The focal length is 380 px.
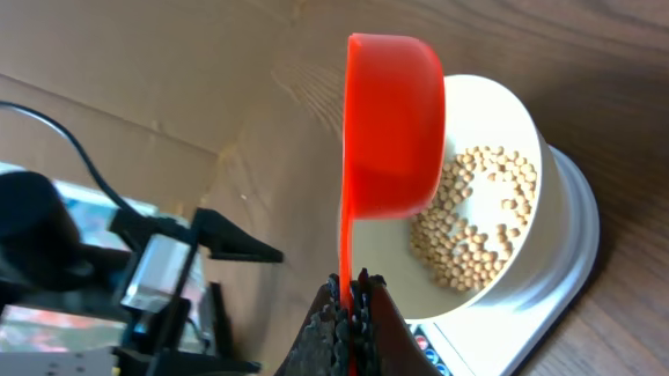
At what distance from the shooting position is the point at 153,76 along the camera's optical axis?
2.917 feet

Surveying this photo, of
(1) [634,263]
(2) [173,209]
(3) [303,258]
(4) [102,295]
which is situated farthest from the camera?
(2) [173,209]

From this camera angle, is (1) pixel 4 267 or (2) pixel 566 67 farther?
(2) pixel 566 67

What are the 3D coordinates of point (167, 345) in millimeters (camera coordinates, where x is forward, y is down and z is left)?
(293, 121, 128)

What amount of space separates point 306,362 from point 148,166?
3.422 ft

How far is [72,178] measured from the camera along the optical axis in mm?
955

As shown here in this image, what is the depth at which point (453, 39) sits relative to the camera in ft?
1.371

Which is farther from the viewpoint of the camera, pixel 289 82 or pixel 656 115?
pixel 289 82

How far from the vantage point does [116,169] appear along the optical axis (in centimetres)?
97.1

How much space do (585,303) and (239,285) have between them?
22.15 inches

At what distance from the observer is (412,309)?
0.246 meters

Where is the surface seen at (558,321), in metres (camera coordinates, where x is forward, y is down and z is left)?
(0.248, 0.089, -0.150)

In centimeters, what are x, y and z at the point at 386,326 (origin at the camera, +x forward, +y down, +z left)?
(6.9, 2.5, -0.9)

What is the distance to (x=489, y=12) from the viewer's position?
38.6 centimetres

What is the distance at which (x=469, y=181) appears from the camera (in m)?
0.290

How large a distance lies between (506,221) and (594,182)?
0.224ft

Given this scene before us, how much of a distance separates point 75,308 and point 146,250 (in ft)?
0.347

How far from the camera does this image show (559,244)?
22.1 cm

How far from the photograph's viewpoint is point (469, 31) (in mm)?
401

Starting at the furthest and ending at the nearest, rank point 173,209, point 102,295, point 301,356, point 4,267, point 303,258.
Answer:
point 173,209
point 303,258
point 102,295
point 4,267
point 301,356

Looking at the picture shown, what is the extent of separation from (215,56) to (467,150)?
0.779 meters

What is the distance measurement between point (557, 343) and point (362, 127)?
23.4 centimetres

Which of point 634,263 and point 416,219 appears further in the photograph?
point 416,219
